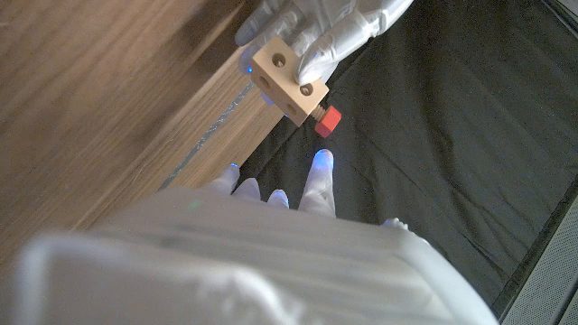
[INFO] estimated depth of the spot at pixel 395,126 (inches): 25
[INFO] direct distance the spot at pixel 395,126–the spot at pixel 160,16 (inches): 25
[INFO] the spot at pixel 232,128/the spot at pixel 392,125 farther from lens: spot at pixel 392,125
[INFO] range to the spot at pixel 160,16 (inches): 6
